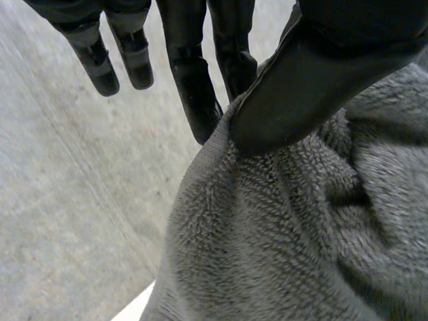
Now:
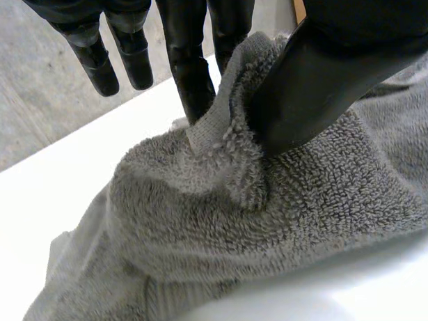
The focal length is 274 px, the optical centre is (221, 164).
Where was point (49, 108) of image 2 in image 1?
[158, 237]
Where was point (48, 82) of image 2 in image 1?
[157, 210]
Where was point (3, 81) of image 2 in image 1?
[121, 218]
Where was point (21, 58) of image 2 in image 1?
[135, 192]
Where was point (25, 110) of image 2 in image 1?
[138, 243]
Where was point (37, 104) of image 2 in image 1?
[148, 234]
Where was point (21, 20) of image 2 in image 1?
[136, 158]
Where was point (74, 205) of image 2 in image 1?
out of view
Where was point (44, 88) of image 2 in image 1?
[154, 217]
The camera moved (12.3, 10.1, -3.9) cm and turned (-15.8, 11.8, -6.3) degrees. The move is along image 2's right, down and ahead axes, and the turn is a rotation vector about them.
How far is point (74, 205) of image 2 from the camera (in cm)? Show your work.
In image 1: out of view, so can't triangulate
Estimated depth ≈ 40.3 cm
